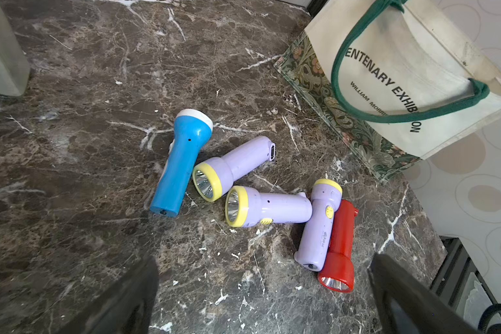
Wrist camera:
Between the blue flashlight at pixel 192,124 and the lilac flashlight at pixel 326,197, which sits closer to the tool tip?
blue flashlight

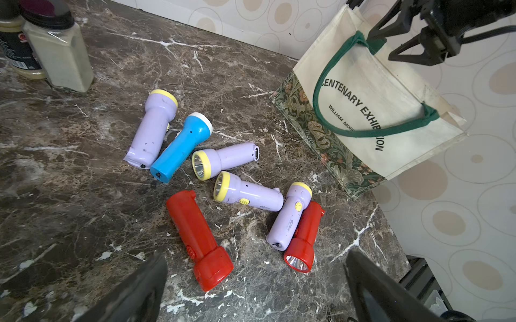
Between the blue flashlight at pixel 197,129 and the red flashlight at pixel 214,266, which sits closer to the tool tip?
red flashlight

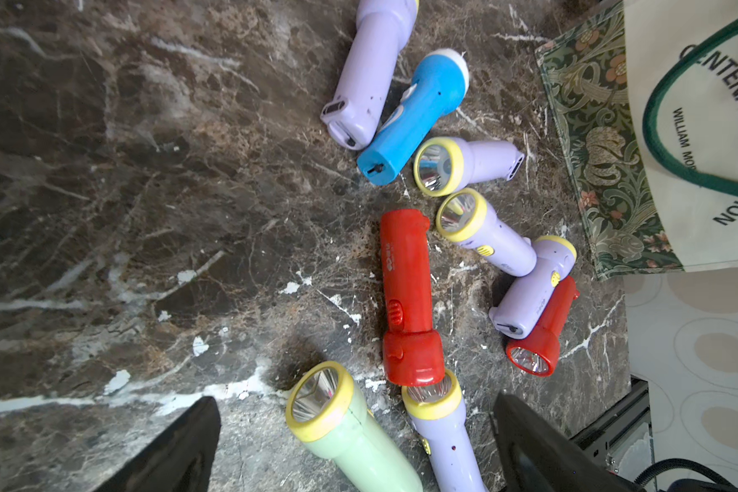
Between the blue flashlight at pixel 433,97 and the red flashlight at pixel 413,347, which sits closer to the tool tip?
red flashlight

